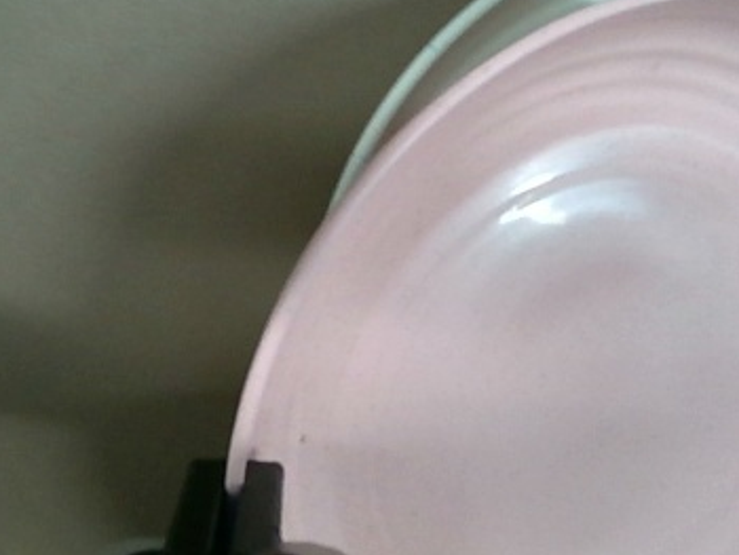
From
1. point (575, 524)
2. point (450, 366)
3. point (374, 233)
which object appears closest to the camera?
point (374, 233)

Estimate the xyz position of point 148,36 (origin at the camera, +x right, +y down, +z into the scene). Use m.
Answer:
(-0.052, -0.057, 0.186)

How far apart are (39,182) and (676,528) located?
181mm

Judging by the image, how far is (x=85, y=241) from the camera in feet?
0.650

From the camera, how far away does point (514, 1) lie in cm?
18.4

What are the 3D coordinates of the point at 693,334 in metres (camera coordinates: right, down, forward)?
(0.077, 0.013, 0.206)

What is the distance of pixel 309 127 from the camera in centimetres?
20.4

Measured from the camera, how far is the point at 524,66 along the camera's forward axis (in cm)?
16.1

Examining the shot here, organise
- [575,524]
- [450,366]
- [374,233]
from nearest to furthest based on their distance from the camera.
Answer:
1. [374,233]
2. [450,366]
3. [575,524]

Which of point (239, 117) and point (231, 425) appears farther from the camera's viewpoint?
point (231, 425)

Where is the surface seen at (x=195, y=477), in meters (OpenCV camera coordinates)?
(-0.033, 0.037, 0.153)

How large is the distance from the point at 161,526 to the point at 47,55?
0.425ft

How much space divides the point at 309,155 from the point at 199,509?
0.097m

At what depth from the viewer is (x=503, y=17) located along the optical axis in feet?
0.604

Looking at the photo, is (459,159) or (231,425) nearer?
(459,159)

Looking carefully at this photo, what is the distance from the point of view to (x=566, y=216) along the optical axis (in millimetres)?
184

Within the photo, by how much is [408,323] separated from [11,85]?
107 mm

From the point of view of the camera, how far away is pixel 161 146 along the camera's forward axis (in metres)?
0.195

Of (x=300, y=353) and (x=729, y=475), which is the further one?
(x=729, y=475)

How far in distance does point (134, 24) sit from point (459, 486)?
0.432 ft

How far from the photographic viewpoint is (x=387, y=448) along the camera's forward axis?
183mm

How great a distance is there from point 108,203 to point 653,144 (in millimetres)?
127

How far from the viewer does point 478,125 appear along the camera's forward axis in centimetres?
16.5
